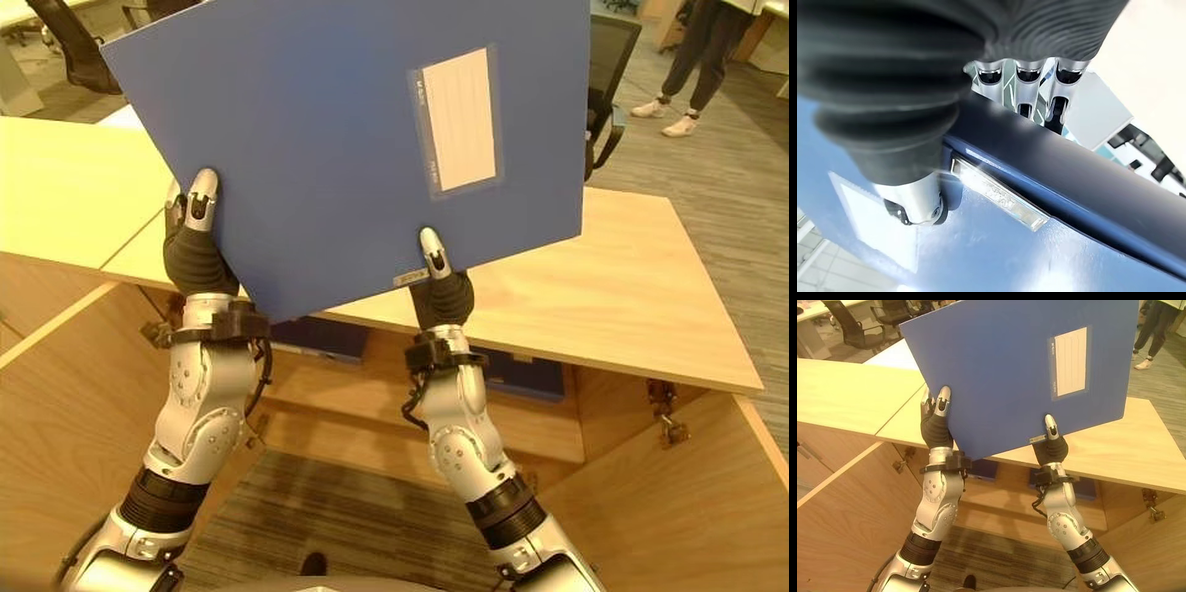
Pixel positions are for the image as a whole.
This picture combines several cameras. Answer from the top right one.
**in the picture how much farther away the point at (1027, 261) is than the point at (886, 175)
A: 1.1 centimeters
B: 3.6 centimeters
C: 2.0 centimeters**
B: 3.6 centimeters

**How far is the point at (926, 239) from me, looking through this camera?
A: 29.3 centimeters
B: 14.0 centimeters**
B: 14.0 centimeters

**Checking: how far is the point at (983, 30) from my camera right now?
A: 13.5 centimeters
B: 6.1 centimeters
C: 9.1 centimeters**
B: 6.1 centimeters

